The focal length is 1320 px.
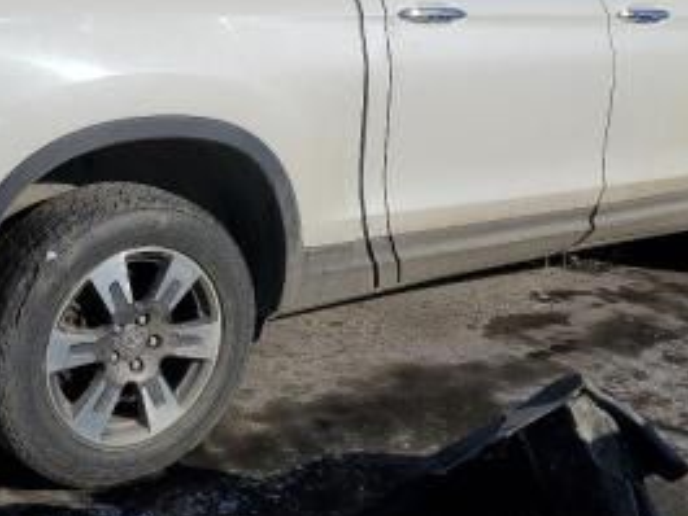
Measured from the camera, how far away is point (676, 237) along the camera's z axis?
261 inches

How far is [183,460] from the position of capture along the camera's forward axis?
389 cm

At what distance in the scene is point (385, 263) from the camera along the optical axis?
416cm

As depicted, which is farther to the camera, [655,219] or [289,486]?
[655,219]

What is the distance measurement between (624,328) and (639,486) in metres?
2.61

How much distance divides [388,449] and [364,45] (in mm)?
1211

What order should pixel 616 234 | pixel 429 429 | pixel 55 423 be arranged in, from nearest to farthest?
pixel 55 423
pixel 429 429
pixel 616 234

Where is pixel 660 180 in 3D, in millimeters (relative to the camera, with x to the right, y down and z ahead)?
(1154, -292, 4951)

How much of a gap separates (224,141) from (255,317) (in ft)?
1.78

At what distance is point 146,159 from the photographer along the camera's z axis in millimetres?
3690

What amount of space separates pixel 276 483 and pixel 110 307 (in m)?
0.71

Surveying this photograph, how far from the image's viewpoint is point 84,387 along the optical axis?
363cm

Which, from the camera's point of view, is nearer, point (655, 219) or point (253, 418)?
point (253, 418)

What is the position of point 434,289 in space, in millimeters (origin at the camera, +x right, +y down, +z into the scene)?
(378, 127, 5656)

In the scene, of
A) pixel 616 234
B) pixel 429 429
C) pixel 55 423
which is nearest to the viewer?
pixel 55 423

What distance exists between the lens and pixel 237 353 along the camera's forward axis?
378 cm

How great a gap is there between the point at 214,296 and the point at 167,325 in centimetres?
16

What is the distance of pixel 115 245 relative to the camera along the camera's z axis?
3.45 meters

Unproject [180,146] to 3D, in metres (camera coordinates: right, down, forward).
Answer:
(-0.46, -0.31, 3.67)

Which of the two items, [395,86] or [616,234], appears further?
[616,234]

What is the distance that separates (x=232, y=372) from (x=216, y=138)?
676mm

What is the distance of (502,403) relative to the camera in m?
4.42

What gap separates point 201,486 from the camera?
3.73 meters
